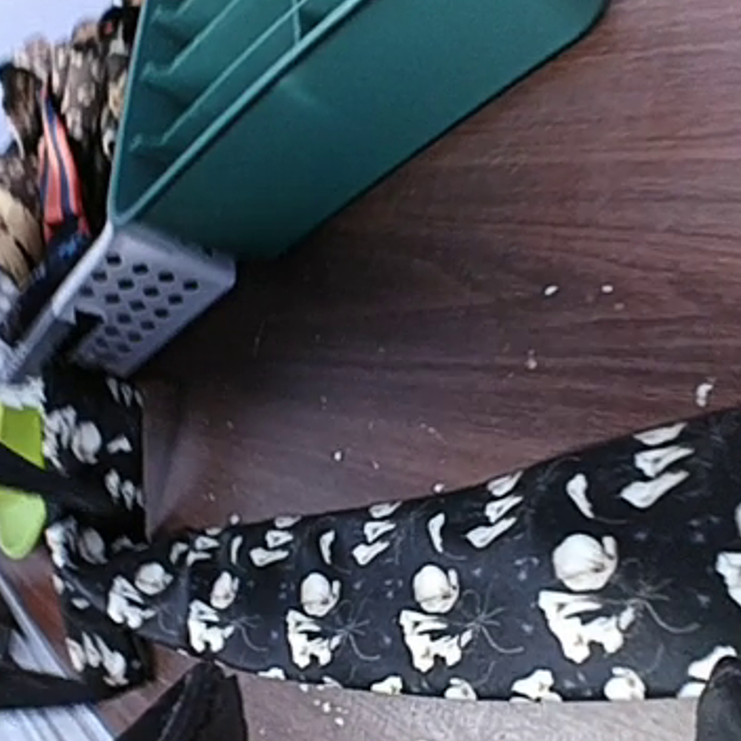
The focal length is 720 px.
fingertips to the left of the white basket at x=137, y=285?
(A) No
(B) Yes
(A)
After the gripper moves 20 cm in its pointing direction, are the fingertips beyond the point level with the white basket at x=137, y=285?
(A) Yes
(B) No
(B)
